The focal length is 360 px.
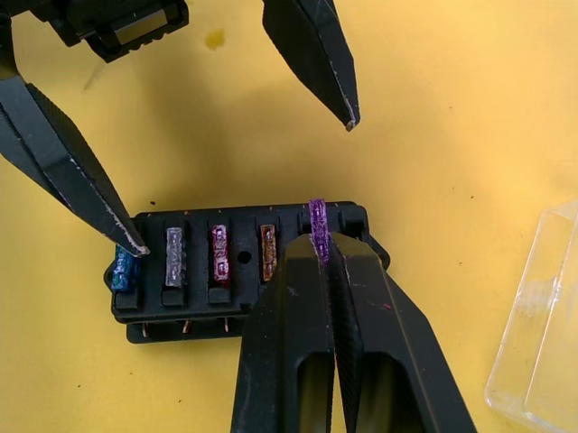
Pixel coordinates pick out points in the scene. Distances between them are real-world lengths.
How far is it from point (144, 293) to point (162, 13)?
97 millimetres

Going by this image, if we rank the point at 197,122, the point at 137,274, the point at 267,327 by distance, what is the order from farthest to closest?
the point at 197,122
the point at 137,274
the point at 267,327

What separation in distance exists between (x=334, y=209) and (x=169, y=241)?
60 millimetres

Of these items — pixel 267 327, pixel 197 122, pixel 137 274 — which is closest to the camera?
pixel 267 327

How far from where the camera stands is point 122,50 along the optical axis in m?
0.129

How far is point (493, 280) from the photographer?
149mm

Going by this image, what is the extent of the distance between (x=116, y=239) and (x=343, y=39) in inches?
3.65

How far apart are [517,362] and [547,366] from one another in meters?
0.011

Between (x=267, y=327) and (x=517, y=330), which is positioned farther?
(x=517, y=330)

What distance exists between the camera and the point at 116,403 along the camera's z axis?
0.130m

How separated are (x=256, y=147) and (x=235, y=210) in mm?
47

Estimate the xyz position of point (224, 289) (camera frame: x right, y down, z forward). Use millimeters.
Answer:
(-22, 24, 118)

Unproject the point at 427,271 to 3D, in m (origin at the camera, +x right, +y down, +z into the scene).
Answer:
(0.059, 0.023, 0.150)

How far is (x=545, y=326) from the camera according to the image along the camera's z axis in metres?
0.142

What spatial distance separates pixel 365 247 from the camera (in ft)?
0.276

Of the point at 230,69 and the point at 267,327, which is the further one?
the point at 230,69

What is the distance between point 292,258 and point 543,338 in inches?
4.97

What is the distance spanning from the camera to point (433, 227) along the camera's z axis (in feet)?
0.512

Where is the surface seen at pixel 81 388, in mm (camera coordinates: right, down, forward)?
(-77, 64, 131)

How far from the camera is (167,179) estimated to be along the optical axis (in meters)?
0.160

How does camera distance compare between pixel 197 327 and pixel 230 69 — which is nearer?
pixel 197 327

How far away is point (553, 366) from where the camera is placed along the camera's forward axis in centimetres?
13.7

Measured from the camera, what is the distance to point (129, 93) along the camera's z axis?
0.172 metres
